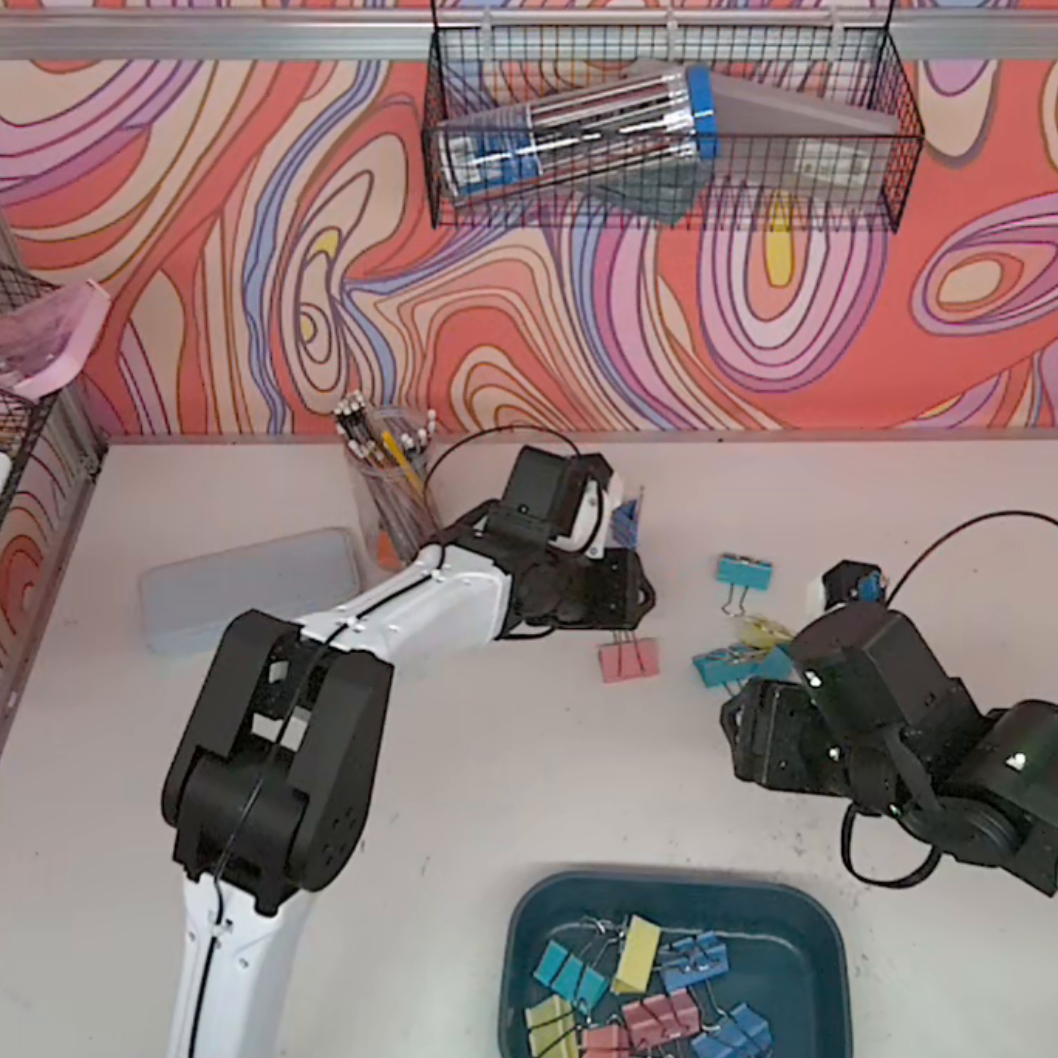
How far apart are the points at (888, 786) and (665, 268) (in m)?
0.65
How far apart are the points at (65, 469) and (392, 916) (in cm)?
63.9
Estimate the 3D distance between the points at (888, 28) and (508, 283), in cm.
41.6
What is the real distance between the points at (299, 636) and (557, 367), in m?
0.66
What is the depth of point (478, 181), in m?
0.83
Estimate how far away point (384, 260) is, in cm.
110.0
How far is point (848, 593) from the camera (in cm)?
70.9
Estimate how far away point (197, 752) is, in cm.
59.0
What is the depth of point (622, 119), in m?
0.81
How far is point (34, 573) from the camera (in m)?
1.16
